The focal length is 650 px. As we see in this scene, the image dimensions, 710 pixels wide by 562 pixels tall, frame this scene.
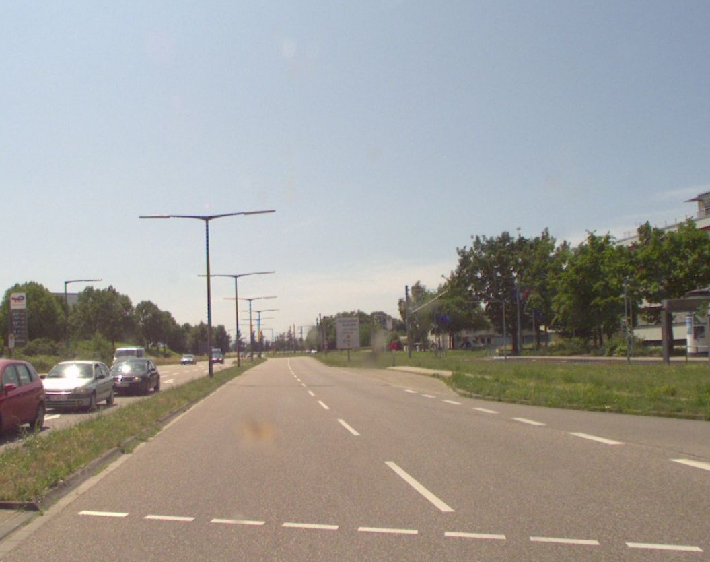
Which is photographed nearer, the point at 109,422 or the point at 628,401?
the point at 109,422

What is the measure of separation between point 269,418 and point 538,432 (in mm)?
5913

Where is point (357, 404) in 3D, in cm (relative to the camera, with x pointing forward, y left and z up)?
(1945, 4, -364)

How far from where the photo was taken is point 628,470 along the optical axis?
878 cm

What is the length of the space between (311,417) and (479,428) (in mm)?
4024

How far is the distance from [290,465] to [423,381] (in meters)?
24.0

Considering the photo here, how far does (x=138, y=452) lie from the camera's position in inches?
382

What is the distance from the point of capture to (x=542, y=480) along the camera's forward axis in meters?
7.83

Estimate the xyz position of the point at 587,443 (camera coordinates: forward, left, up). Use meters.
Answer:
(11.24, -3.67, -2.64)

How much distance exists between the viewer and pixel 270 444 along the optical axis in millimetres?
10755

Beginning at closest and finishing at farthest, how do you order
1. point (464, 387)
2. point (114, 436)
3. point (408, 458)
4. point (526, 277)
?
point (408, 458), point (114, 436), point (464, 387), point (526, 277)

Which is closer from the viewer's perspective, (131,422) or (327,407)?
(131,422)

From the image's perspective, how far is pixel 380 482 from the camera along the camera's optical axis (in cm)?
762

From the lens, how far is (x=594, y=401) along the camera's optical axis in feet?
58.7

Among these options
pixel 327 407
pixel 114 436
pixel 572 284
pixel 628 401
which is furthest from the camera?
pixel 572 284

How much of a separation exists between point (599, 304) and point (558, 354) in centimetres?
680

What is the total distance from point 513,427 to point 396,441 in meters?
3.42

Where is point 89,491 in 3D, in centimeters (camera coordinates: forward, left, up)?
(670, 296, -230)

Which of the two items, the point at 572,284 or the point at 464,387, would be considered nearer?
the point at 464,387

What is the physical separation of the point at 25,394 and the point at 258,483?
282 inches

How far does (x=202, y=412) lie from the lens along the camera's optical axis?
16871 millimetres

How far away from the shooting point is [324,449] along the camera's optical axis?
33.3 ft

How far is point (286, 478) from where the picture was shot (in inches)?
306
